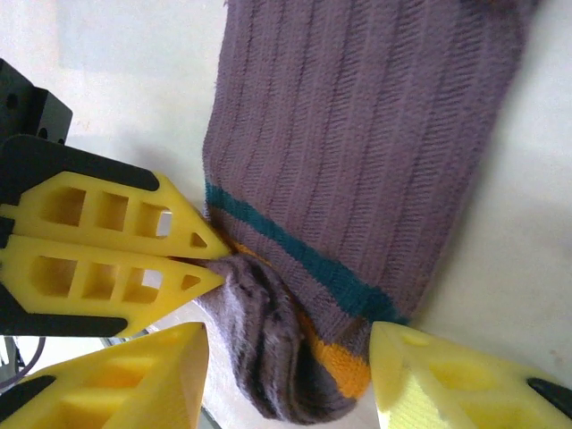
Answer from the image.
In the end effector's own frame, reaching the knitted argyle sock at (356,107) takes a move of 0.017 m right, 0.056 m up and 0.024 m forward.
